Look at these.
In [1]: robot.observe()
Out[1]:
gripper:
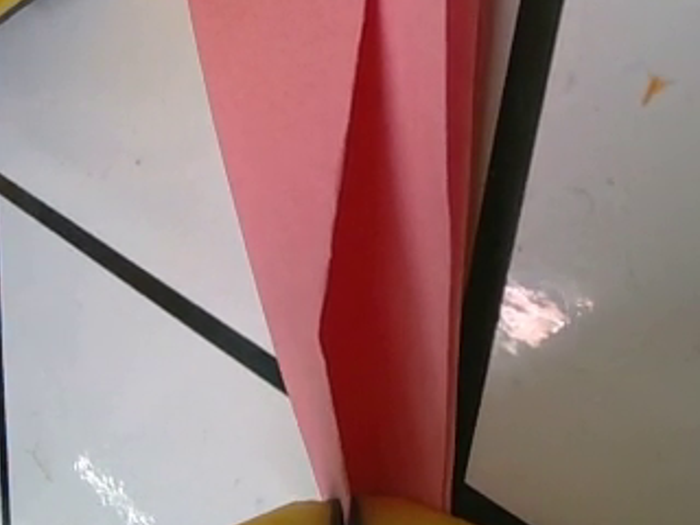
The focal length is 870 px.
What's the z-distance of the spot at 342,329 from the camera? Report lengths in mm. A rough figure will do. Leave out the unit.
89

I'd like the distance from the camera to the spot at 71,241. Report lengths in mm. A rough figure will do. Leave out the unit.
131

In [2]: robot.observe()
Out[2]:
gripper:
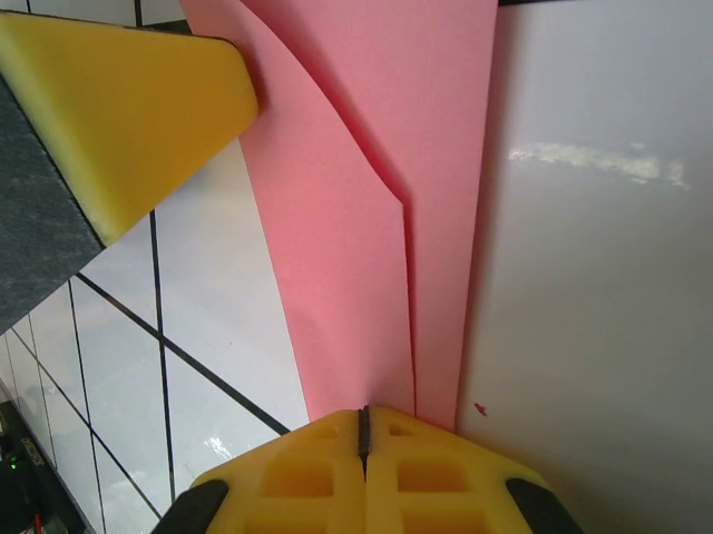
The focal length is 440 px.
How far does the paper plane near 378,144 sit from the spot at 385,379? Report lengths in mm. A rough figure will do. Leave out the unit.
45

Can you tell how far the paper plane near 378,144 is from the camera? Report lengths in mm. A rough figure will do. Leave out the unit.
76

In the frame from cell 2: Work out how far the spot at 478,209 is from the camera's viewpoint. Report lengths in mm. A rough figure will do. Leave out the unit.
70

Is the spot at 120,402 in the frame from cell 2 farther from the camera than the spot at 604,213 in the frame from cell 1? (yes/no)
Yes.

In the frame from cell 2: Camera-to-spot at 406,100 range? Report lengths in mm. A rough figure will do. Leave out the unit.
71

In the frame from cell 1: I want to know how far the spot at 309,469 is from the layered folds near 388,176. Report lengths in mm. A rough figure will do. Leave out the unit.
41

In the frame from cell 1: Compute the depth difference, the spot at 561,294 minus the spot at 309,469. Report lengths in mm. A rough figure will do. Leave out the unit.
-30

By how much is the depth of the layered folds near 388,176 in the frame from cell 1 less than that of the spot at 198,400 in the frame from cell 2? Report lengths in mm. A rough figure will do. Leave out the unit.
71

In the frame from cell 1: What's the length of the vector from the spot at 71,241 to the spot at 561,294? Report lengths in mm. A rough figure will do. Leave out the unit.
84

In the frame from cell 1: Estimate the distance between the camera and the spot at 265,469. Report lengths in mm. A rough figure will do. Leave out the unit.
109

